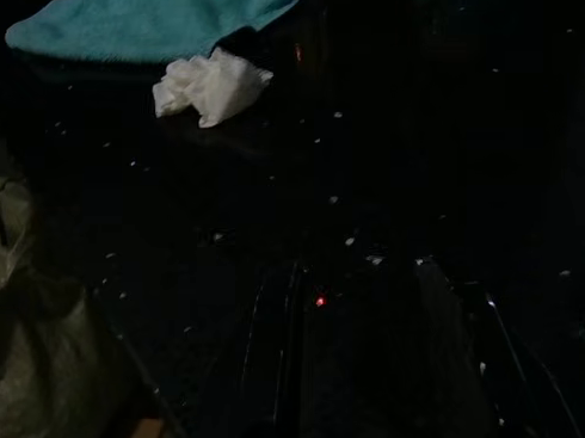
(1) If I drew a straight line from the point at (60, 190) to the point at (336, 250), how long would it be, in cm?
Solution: about 13.5 cm
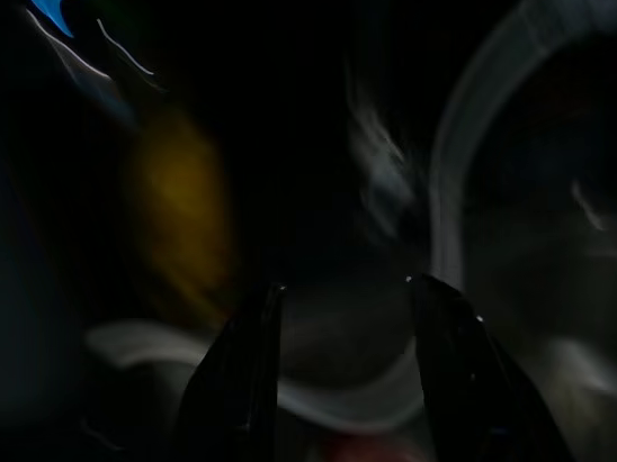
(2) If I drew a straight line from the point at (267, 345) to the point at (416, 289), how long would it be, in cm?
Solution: about 3.8 cm
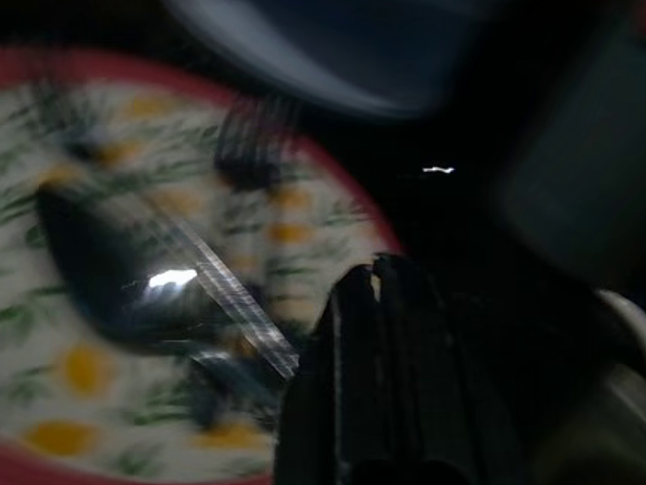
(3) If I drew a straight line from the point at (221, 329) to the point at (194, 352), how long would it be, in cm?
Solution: about 1.2 cm
